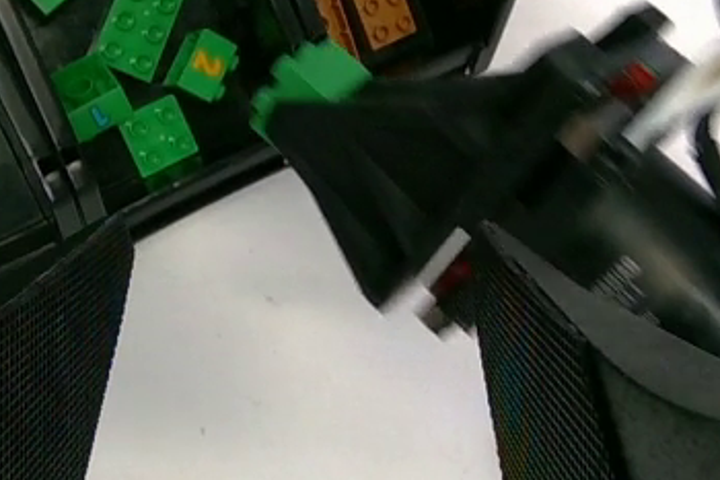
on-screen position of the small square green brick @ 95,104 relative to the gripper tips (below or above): Above.
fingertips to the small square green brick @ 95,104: 0.250 m.
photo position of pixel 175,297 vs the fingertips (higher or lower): Lower.
